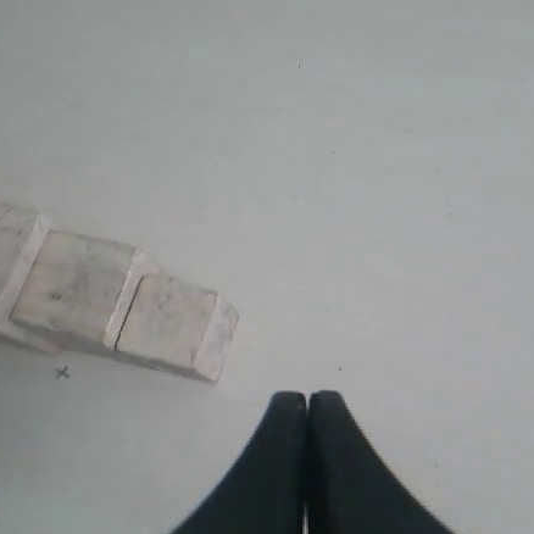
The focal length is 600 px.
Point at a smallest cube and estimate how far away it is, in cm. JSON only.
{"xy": [179, 326], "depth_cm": 26.9}
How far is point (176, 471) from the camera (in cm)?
28.7
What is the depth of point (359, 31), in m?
0.375
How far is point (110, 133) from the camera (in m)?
0.365
